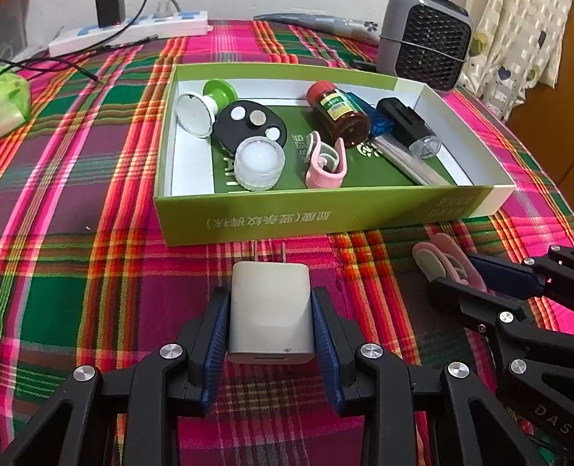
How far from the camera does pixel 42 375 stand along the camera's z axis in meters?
0.085

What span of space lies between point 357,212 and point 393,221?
0.103 ft

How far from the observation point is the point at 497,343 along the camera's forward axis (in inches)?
3.63

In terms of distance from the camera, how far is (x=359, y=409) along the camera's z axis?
6.9 centimetres

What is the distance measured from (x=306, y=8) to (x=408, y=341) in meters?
0.669

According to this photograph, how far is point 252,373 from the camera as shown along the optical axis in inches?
4.34

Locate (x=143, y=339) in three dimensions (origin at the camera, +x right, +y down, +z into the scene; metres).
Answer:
(-0.060, 0.046, 0.109)

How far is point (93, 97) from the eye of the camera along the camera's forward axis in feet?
0.686

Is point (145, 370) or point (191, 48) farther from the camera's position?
point (191, 48)

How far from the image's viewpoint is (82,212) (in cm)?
13.9

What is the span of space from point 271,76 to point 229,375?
0.214 metres

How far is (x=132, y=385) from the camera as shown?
61 mm

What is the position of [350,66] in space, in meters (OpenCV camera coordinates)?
(0.086, -0.214, 0.330)

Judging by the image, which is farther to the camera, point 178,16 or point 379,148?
point 178,16

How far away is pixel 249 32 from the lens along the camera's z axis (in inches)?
14.47

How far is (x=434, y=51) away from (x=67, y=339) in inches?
15.67

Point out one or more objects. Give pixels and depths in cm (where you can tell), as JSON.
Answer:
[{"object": "brown bottle", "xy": [337, 112], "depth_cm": 18.6}, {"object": "white plug adapter", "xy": [269, 306], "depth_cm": 10.8}, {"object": "clear round lid", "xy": [260, 163]}, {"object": "black disc", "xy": [250, 125], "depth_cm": 17.0}, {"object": "green box", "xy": [316, 217], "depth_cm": 14.2}, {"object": "power strip", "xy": [129, 31], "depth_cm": 29.5}]

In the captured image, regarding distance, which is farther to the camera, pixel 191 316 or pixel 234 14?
pixel 234 14
